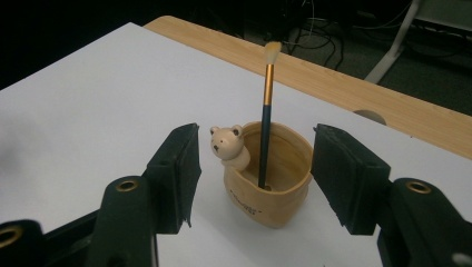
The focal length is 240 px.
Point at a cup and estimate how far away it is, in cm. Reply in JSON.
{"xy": [271, 204], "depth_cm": 19.2}
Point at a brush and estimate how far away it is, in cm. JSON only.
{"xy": [274, 46], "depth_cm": 21.2}
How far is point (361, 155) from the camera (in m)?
0.076
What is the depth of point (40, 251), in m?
0.056
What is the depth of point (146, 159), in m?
0.310
